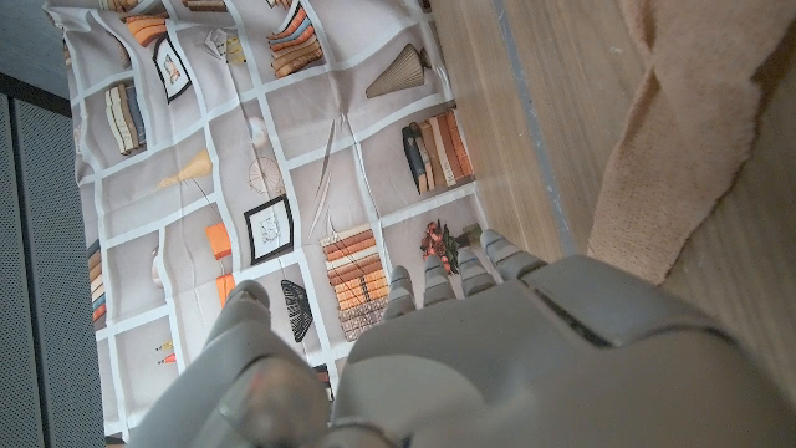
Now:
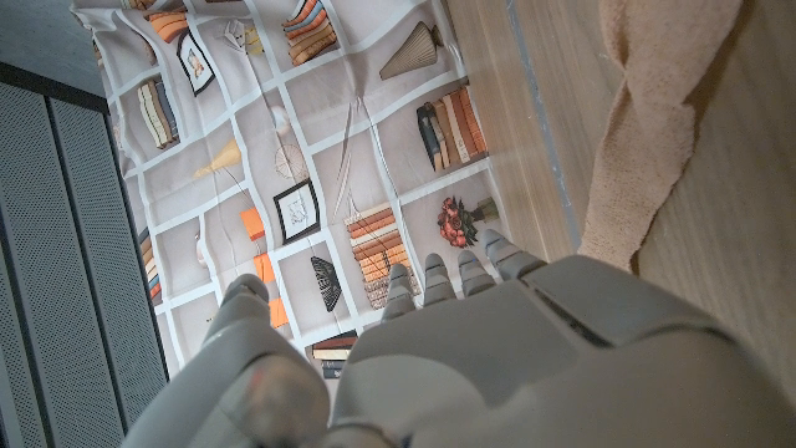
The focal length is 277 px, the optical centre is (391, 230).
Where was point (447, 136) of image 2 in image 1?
[432, 158]
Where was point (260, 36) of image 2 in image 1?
[243, 46]
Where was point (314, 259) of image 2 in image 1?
[284, 282]
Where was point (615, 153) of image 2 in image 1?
[631, 164]
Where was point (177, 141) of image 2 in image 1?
[143, 148]
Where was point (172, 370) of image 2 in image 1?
[108, 410]
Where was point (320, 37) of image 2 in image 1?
[306, 52]
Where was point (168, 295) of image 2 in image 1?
[113, 318]
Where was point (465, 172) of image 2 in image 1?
[451, 195]
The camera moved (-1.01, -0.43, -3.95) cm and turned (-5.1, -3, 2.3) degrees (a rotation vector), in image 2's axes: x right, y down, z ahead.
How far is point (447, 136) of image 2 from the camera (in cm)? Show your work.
In image 1: (432, 158)
Lens distortion: small
With the camera's turn undone = (432, 158) rotated by (5.1, 3, -2.3) degrees = (445, 128)
Disparity in y = 128 - 136 = -8 px, too small to triangulate
Depth: about 54.4 cm
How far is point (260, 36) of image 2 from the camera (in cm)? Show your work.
In image 1: (243, 46)
Lens distortion: small, but non-square pixels can throw off triangulation
Depth: about 60.1 cm
